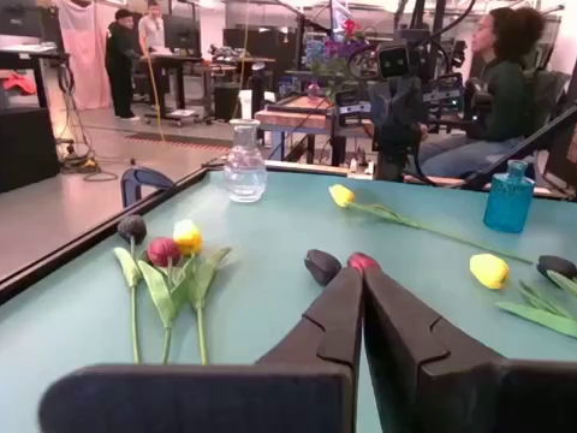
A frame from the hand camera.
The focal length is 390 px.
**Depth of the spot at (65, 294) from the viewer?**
~41cm

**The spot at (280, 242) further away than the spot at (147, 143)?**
no

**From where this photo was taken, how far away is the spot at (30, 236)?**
~250cm

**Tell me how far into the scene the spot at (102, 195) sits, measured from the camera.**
~322cm

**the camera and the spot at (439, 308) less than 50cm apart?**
yes

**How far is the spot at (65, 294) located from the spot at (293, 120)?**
~146cm

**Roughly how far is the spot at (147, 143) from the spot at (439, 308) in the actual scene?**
~485cm

